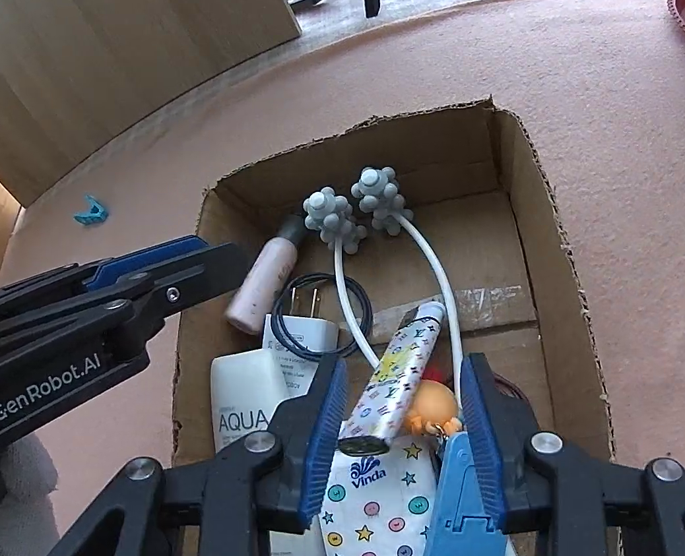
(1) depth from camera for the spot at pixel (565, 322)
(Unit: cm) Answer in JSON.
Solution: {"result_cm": 13.7}
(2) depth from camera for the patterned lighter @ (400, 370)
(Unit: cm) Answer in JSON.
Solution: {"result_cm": 15.7}
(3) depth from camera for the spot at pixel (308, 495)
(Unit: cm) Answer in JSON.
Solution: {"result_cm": 7.1}
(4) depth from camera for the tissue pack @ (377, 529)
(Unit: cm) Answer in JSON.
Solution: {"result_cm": 14.1}
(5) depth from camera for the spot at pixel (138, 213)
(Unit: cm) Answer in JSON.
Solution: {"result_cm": 35.5}
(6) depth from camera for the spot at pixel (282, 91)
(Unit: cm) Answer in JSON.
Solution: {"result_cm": 33.6}
